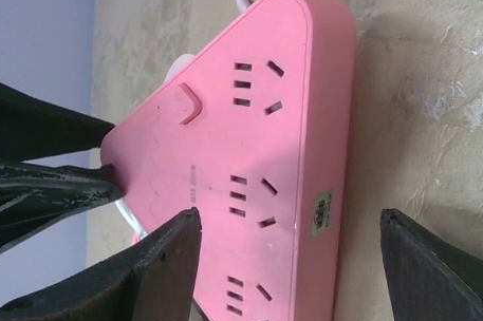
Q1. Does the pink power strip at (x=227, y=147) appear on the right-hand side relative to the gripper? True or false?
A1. false

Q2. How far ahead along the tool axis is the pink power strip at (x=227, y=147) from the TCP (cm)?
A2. Still 3.1 cm.

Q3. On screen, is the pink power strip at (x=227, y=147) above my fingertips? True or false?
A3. True.

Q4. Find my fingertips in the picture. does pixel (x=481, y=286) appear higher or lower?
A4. Pixel (x=481, y=286) is lower in the picture.

